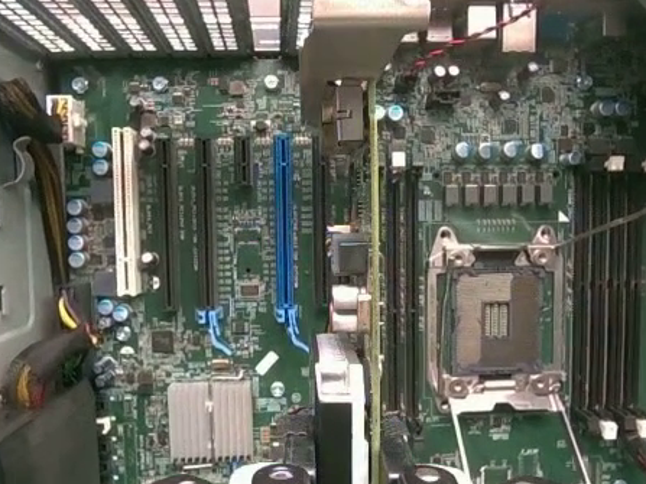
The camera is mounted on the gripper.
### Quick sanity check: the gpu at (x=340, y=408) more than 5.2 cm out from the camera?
yes

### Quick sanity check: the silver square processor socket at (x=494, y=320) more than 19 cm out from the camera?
yes

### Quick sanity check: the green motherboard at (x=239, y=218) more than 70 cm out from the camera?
no

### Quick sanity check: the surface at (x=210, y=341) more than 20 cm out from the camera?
yes

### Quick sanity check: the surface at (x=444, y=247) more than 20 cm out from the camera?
yes

